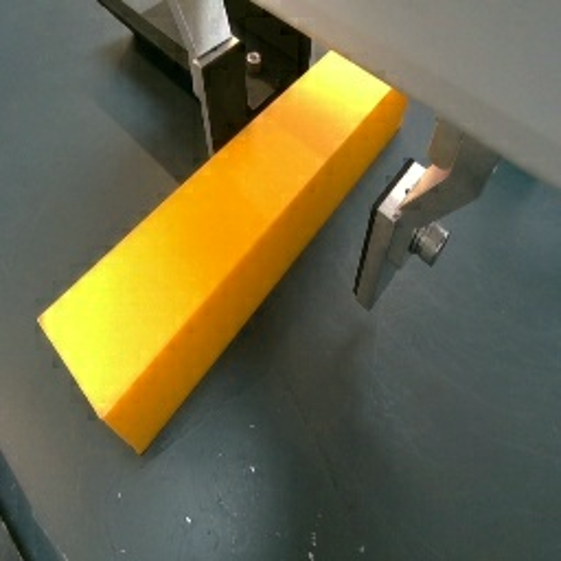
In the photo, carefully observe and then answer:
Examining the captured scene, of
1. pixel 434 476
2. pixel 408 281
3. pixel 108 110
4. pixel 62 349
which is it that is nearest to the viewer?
pixel 62 349

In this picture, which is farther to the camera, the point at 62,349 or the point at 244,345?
the point at 244,345

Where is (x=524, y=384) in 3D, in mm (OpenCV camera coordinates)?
(107, 33, 145)

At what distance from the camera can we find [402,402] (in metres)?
0.140

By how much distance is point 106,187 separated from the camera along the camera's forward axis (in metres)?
0.187

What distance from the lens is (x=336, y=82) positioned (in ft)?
0.557

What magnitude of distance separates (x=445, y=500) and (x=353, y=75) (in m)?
0.148

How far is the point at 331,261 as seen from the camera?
169mm

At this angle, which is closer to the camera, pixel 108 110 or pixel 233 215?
pixel 233 215

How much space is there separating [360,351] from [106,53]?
0.761ft

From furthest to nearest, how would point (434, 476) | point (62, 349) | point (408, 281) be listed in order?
point (408, 281)
point (434, 476)
point (62, 349)

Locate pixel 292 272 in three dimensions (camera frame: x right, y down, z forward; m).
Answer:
(0.009, -0.003, 0.166)

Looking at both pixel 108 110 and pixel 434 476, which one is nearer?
pixel 434 476

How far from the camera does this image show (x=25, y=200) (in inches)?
7.15

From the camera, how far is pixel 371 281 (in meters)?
0.121

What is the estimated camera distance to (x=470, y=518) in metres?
0.123

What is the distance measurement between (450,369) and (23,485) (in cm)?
17.2

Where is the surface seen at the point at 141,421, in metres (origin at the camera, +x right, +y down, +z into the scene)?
(-0.046, 0.037, 0.117)

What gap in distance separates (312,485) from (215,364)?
5.3 cm

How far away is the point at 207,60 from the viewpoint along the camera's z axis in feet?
0.448

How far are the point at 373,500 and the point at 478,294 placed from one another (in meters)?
0.092

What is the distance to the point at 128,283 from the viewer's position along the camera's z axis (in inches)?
4.65

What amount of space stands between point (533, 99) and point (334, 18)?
0.117 ft
